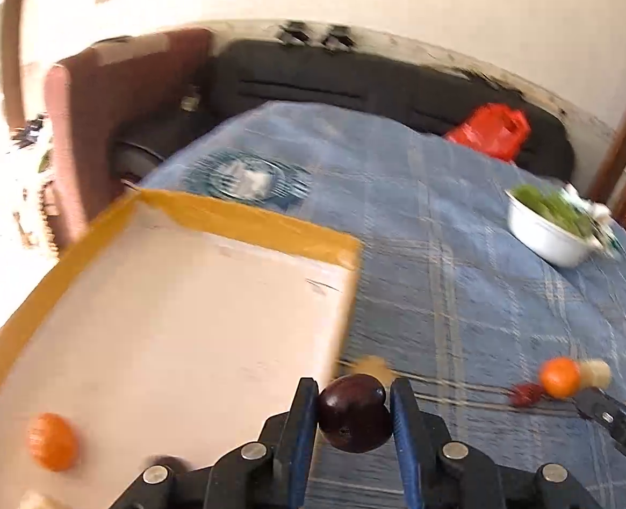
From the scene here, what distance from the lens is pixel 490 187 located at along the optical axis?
0.51 metres

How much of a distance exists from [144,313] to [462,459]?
240 millimetres

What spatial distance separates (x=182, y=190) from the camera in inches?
14.66

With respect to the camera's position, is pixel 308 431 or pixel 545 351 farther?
pixel 545 351

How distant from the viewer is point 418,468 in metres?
0.06

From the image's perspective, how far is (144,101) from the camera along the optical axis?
1227mm

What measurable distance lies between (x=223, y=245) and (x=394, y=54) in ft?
5.26

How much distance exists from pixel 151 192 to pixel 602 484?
488 millimetres

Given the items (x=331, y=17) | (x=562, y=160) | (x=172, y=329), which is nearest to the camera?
(x=172, y=329)

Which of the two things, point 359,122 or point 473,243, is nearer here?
point 473,243

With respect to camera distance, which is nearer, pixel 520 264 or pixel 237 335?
pixel 237 335

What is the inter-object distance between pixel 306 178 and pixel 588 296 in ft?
1.32

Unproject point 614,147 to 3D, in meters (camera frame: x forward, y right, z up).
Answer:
(1.101, 1.495, 0.641)

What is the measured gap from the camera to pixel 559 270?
1.137 ft

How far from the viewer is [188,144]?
126.9 cm

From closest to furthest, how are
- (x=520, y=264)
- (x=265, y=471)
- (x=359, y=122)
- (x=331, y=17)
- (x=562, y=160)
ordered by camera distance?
(x=265, y=471), (x=520, y=264), (x=359, y=122), (x=562, y=160), (x=331, y=17)

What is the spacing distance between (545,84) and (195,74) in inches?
71.70

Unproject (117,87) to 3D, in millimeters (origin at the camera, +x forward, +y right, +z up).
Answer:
(1043, -800, 697)

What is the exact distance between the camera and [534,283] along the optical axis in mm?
320

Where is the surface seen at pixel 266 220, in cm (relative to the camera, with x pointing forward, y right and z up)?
(28.7, -4.1, 3.0)

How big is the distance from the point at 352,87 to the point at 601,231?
124.5 centimetres

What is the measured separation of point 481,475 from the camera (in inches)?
2.10

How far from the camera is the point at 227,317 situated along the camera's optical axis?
242 mm
